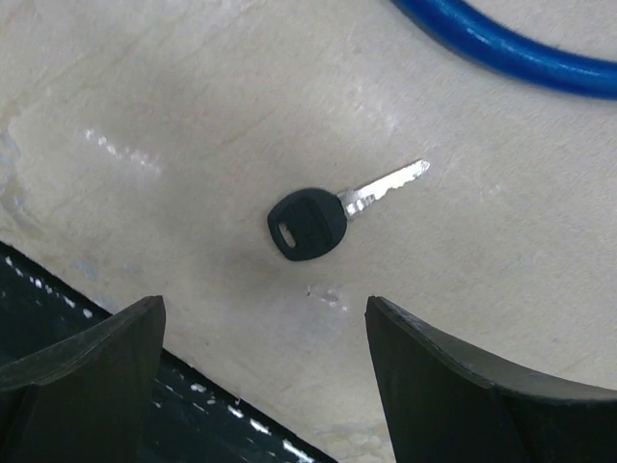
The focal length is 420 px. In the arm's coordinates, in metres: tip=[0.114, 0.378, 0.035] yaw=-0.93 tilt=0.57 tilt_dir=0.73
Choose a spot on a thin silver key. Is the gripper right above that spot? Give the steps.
Thin silver key: at (357, 198)
Going straight down, the gripper lands at: (269, 285)
Gap right in the picture ~ 0.034 m
Gap up in the picture ~ 0.037 m
Picture right, in the arm's axes = (cos(yaw), sin(yaw)) = (cos(-0.93), sin(-0.93)) = (0.598, -0.802)
Picture up, in the arm's axes = (-sin(yaw), cos(yaw)) = (0.802, 0.598)
Move = gap right * picture right + gap up * picture up = 0.034 * (0.598, -0.802) + 0.037 * (0.802, 0.598) = (0.050, -0.005) m
New position = tip + move = (0.114, 0.378) + (0.050, -0.005) = (0.164, 0.373) m
Distance to move = sqrt(0.050**2 + (-0.005)**2) = 0.050 m
Lined up (within 0.02 m)? 0.050 >= 0.02, so no
